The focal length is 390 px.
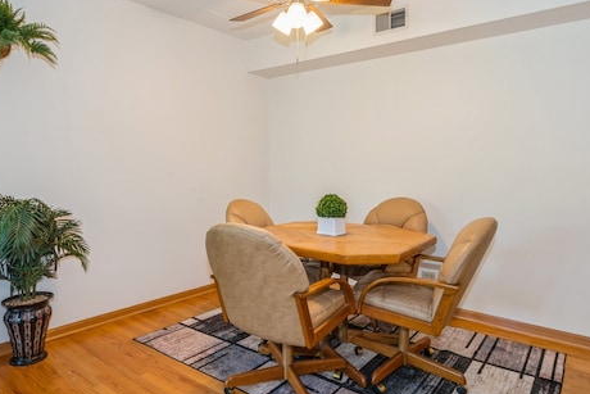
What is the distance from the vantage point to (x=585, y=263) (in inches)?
119

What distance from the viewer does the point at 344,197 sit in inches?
165

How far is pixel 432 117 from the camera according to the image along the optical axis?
11.8ft

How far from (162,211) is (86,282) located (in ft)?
2.95

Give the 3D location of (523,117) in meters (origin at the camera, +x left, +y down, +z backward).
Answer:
(-1.79, -0.63, -3.18)

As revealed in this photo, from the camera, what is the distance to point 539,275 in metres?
3.20

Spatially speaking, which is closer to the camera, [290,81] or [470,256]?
[470,256]

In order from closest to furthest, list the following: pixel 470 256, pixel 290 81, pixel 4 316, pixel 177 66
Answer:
pixel 470 256 → pixel 4 316 → pixel 177 66 → pixel 290 81

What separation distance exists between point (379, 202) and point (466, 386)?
1.89 metres

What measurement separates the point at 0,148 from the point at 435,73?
3.51 meters

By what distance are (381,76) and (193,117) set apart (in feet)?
6.29

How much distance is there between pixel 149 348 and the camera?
2.78m

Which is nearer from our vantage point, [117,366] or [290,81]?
[117,366]

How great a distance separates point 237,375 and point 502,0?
3.12 metres

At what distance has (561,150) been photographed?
306 cm

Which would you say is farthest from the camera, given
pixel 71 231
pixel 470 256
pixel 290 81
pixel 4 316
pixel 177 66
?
pixel 290 81

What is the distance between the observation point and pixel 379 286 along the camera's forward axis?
2522 mm

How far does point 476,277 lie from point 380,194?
110 cm

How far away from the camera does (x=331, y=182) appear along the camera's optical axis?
4266 mm

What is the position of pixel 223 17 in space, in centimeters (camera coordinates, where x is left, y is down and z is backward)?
(70, -175, -368)

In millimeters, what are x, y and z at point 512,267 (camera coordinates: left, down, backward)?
(-1730, 557, -3296)

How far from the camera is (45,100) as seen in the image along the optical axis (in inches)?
108
